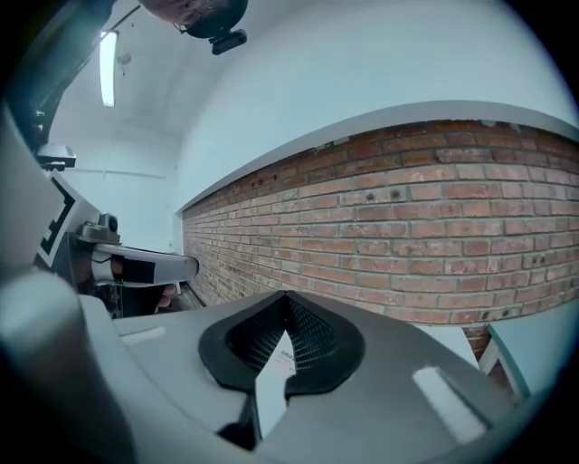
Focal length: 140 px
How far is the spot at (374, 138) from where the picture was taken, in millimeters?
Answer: About 385 millimeters.
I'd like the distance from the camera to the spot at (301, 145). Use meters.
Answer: Somewhere near 0.481 meters.
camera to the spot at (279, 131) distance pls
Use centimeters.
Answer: 47.7 centimeters.
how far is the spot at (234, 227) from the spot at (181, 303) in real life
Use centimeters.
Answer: Just about 173.5 centimeters.
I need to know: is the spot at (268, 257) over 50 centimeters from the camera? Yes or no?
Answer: Yes.
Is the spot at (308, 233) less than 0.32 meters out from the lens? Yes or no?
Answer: No.
